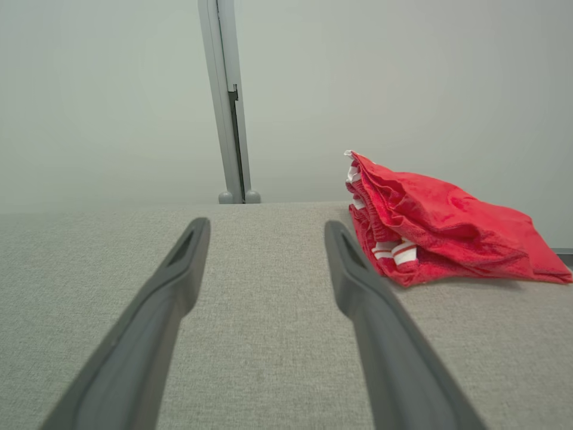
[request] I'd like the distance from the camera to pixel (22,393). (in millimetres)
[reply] 206 millimetres
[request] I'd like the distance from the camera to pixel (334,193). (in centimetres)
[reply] 75.4 centimetres
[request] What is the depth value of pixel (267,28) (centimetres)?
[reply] 56.8 centimetres
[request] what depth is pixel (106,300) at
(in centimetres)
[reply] 28.2 centimetres
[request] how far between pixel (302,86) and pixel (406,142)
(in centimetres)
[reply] 26.7 centimetres
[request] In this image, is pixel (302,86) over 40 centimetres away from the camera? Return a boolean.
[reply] true
